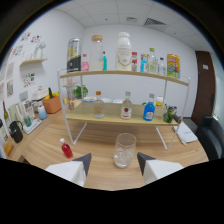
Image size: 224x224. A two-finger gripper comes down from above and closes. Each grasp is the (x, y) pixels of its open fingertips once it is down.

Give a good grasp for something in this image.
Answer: [[112, 143], [138, 147]]

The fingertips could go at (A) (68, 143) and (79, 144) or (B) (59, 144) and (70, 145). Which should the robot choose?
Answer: B

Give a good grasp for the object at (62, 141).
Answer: [[60, 147], [68, 143]]

